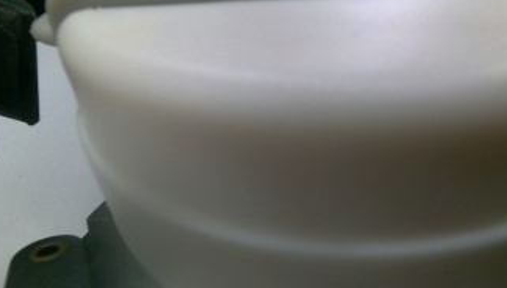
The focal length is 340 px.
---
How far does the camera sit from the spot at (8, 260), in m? 0.161 meters.
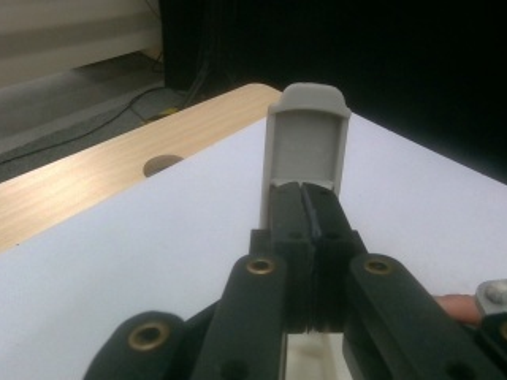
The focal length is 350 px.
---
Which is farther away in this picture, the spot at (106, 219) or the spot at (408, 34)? The spot at (408, 34).
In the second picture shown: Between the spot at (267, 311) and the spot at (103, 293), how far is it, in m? 0.225 meters.
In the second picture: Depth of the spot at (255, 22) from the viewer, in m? 1.104 meters.
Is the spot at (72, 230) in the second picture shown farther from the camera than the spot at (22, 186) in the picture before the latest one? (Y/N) Y.
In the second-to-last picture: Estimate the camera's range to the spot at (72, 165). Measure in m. 0.215 meters.
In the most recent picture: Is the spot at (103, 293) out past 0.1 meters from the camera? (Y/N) Y.
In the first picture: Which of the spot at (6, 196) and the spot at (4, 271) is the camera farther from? The spot at (6, 196).
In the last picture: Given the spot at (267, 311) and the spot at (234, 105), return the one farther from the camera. The spot at (234, 105).
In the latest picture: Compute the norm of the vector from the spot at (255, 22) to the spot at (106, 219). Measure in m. 0.993 meters.
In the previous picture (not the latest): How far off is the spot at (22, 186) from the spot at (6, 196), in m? 0.008 meters.
